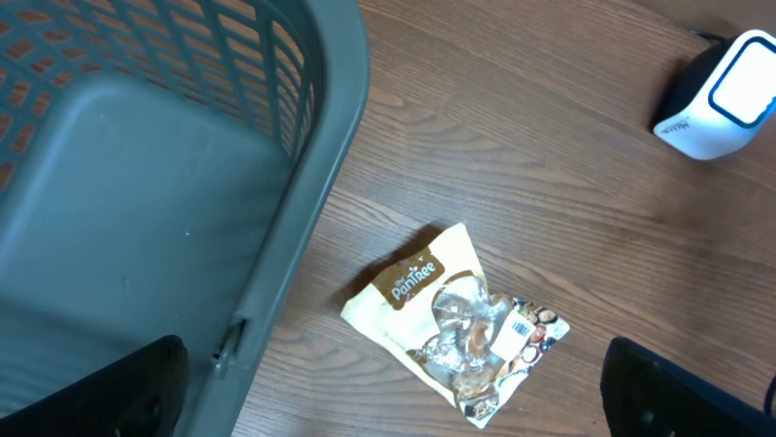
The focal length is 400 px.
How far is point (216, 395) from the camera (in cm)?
15.1
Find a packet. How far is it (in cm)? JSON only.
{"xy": [467, 335], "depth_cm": 41.6}
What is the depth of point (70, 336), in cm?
37.0
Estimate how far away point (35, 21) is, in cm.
27.5
